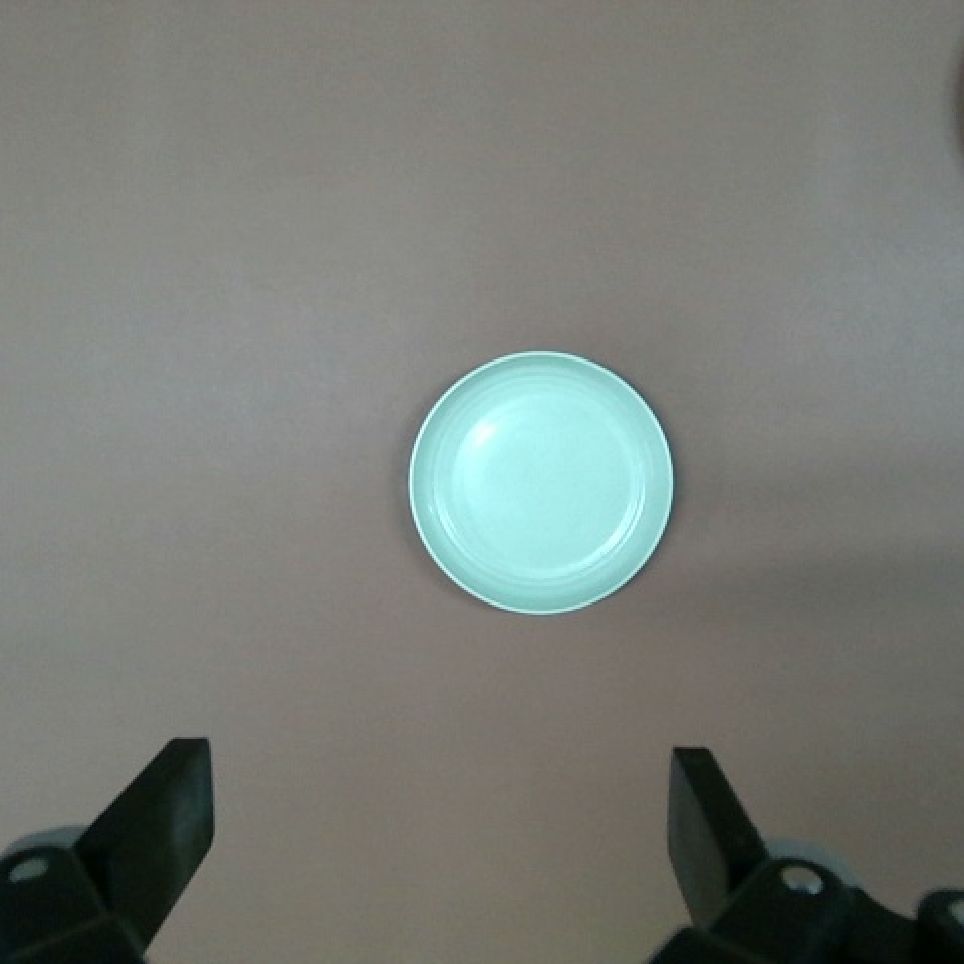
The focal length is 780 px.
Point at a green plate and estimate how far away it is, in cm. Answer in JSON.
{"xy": [539, 472], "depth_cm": 61.2}
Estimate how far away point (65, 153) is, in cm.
61.0
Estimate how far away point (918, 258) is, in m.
0.590
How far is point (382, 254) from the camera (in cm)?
60.6
